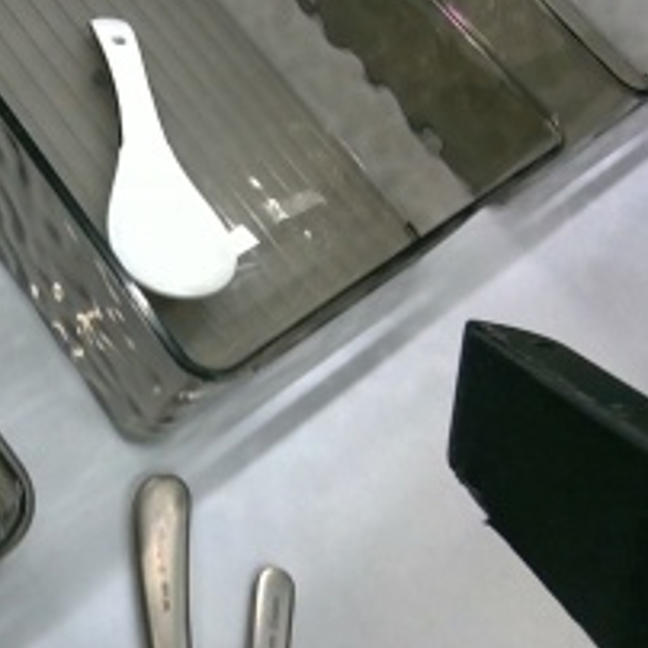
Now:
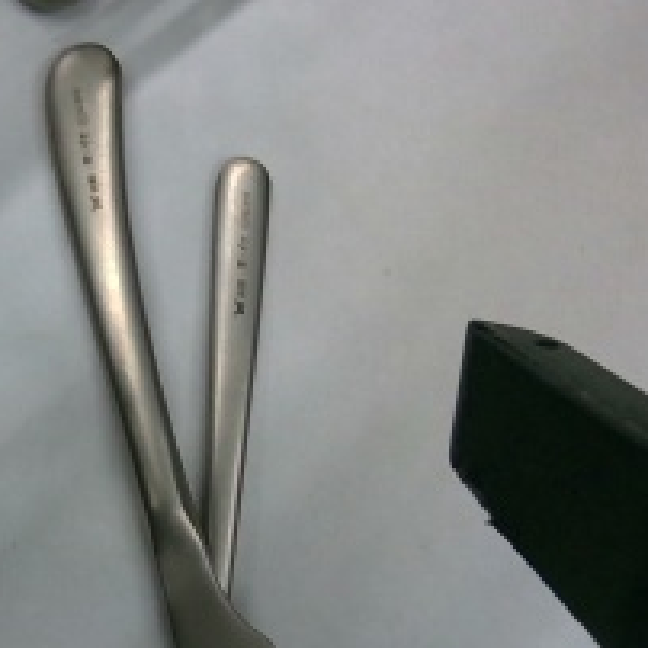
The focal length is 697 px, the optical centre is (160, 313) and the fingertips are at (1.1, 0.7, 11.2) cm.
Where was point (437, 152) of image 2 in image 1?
[419, 567]
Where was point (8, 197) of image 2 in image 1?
[95, 588]
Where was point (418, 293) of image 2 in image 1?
out of view
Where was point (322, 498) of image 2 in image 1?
out of view
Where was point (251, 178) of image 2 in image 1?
[281, 584]
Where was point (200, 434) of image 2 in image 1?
out of view
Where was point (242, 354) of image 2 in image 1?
out of view
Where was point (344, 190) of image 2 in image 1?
[349, 597]
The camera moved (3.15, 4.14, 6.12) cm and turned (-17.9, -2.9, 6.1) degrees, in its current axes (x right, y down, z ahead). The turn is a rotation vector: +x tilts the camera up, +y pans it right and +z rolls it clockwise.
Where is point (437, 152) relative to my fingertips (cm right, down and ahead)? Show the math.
Same point in image 1: (419, 567)
Lens distortion: small
Corrected for the turn = (419, 567) rotated by (17.9, 2.9, -6.1) degrees = (458, 313)
Parallax in y = 313 - 152 = 161 px
Pixels from centre = 313 - 313 = 0 px
Depth = (focal length * move down - pixels from centre * move ahead) / parallax = (697 * 4.14 - 0 * 6.12) / 161 = (2885.58 - 0) / 161 = 2885.58 / 161 = 17.9 cm
Right of the camera = (x - centre x) * depth / focal length = (437 - 160) * 17.9 / 697 = 7.1 cm
Down from the camera = (y - centre y) * depth / focal length = (152 - 313) * 17.9 / 697 = -4.1 cm
Offset = (right, down, depth) - fingertips = (7.1, -4.1, 17.9) - (1.1, 0.7, 11.2) = (6.0, -4.8, 6.7) cm
Would closing now pinch that exact spot? no
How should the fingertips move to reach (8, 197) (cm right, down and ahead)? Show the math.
Same point in image 1: (95, 588)
Lens distortion: small
Corrected for the turn = (95, 588) rotated by (17.9, 2.9, -6.1) degrees = (150, 360)
Parallax in y = 360 - 197 = 163 px
Pixels from centre = 360 - 313 = 47 px
Depth = (focal length * move down - pixels from centre * move ahead) / parallax = (697 * 4.14 - 47 * 6.12) / 163 = (2885.58 - 287.64) / 163 = 2597.94 / 163 = 15.9 cm
Right of the camera = (x - centre x) * depth / focal length = (8 - 160) * 15.9 / 697 = -3.5 cm
Down from the camera = (y - centre y) * depth / focal length = (197 - 313) * 15.9 / 697 = -2.6 cm
Offset = (right, down, depth) - fingertips = (-3.5, -2.6, 15.9) - (1.1, 0.7, 11.2) = (-4.6, -3.3, 4.7) cm
Would closing now pinch that exact spot? no
